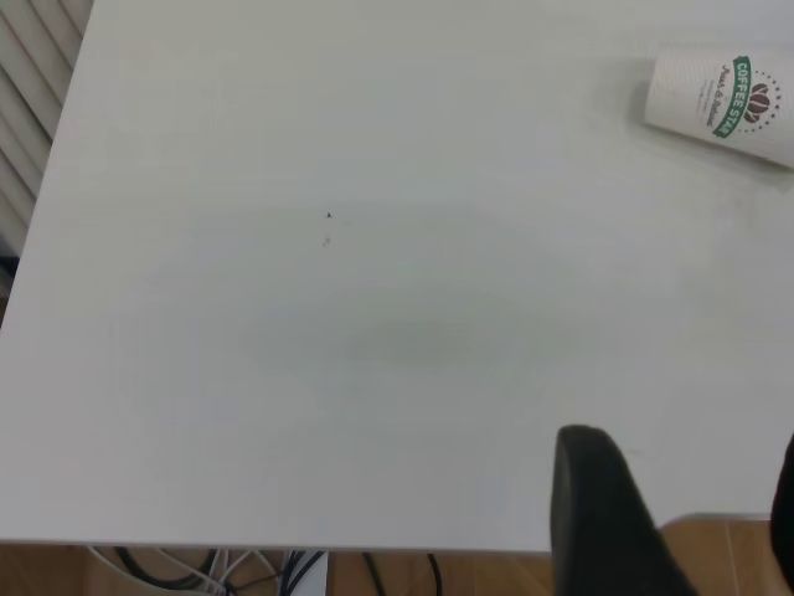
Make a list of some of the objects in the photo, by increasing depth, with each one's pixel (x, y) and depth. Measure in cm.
- white paper cup: [742, 101]; 52.1 cm
- white radiator: [40, 40]; 76.0 cm
- black cable: [293, 559]; 119.7 cm

